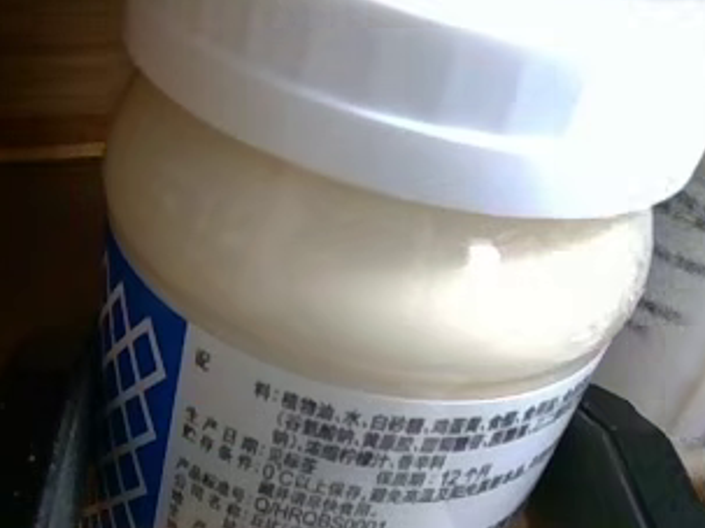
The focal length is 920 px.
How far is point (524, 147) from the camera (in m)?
0.065
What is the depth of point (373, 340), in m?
0.073
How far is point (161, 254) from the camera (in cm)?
7.9
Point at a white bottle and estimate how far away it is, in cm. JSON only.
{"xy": [424, 91], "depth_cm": 6.3}
